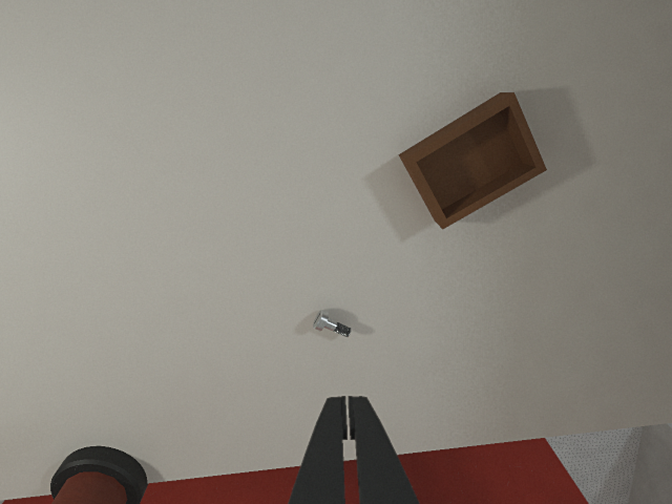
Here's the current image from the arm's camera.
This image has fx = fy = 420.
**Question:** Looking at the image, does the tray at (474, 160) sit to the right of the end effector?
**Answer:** yes

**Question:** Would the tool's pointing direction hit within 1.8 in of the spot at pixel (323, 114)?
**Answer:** no

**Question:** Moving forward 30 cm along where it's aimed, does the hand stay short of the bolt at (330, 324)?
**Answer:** no

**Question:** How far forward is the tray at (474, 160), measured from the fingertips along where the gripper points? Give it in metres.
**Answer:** 0.210 m ahead.

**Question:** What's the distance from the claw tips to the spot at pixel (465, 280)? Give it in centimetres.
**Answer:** 24.9 cm in a straight line.

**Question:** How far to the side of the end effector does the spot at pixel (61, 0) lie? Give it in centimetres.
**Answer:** It's 19.4 cm to the left.

